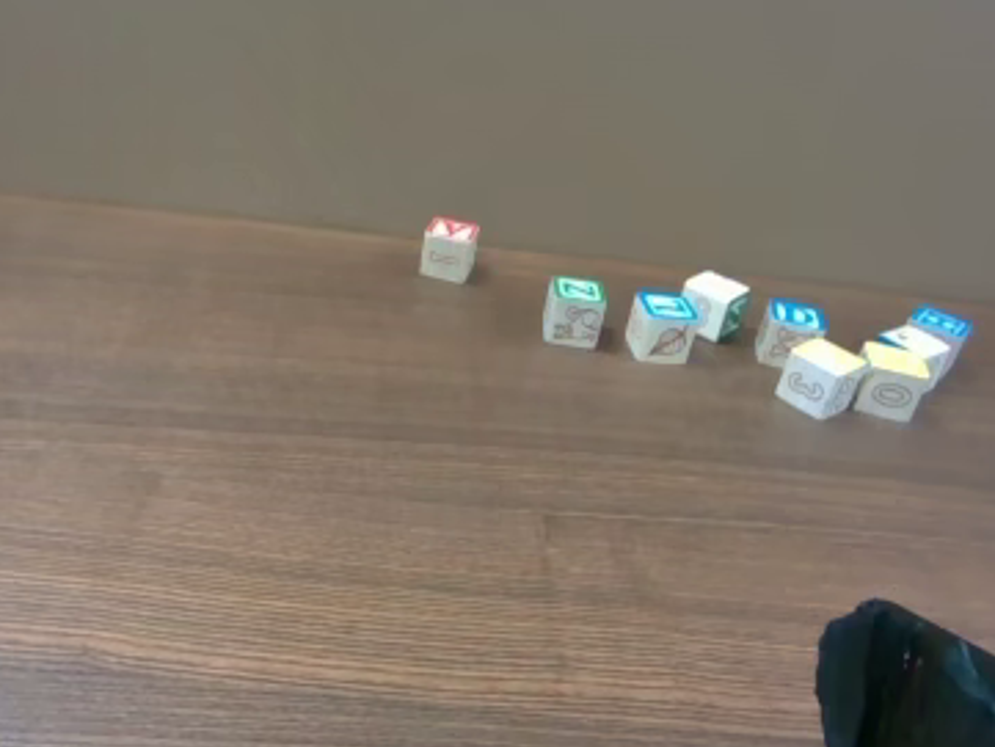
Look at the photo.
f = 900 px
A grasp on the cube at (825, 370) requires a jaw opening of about 0.039 m.
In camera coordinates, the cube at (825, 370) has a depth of 0.474 m.
